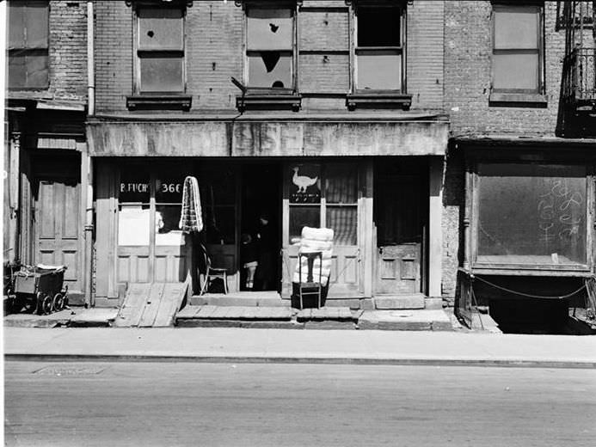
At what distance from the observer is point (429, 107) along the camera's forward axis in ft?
44.6

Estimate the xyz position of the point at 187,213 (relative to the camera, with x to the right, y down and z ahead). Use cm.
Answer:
(-226, -20, 1342)

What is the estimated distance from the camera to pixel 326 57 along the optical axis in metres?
13.6

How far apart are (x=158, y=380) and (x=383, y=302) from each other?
6.39m

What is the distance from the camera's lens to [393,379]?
862 cm

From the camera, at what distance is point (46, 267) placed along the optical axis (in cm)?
1338

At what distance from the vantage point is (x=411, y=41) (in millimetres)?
13639

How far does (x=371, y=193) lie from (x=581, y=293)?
4.76 m

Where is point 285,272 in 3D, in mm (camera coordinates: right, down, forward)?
(-250, 1012, 13695)

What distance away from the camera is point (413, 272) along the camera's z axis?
14248mm

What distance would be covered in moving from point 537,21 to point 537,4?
1.08 ft

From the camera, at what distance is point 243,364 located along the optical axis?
9.69 metres

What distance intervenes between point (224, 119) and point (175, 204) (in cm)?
211

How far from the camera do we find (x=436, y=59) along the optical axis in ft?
44.6

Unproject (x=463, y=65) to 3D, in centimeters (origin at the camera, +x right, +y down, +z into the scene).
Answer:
(345, -328, 1367)

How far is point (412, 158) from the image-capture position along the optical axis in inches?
547

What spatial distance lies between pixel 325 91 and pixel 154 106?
11.8ft

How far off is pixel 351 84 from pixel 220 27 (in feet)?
9.75
